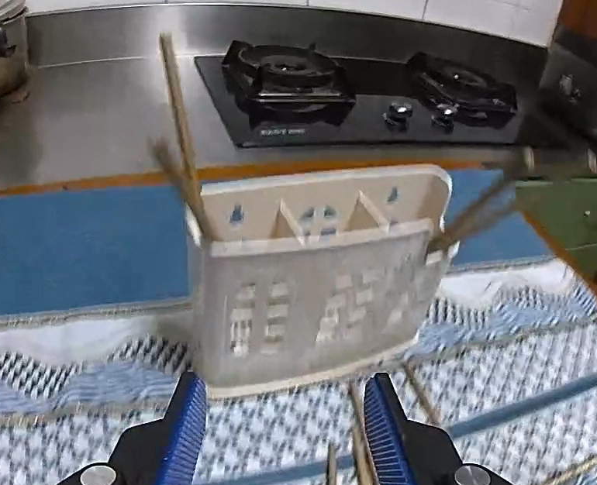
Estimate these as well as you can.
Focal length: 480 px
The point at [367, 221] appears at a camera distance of 13.8 inches.
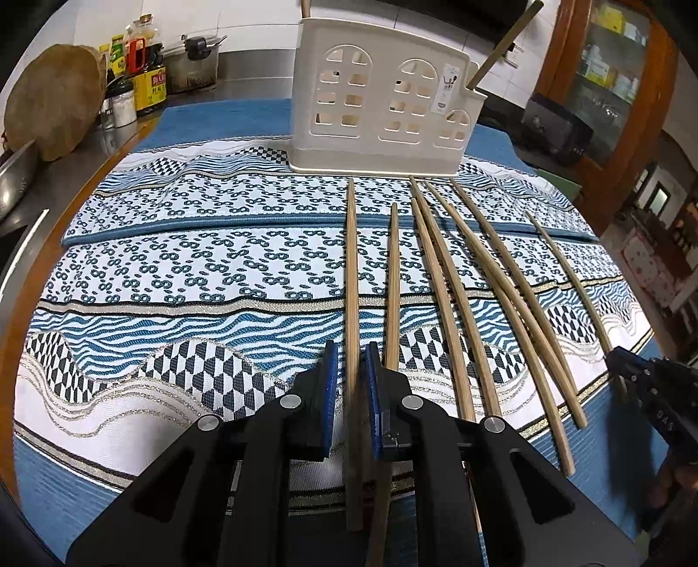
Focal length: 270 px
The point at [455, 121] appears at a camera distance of 8.7 inches.
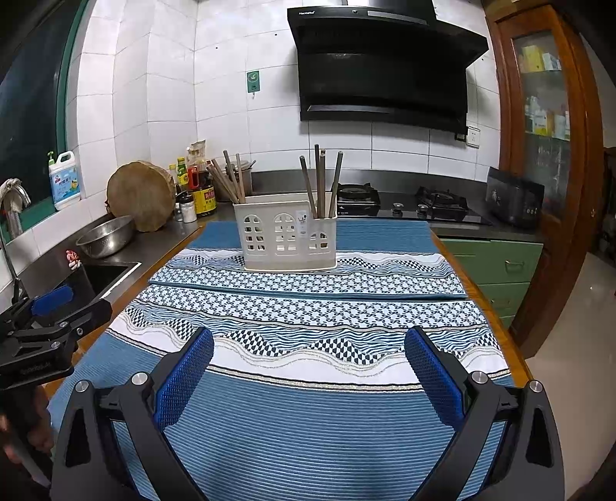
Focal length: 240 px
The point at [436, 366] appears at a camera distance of 2.8 inches.
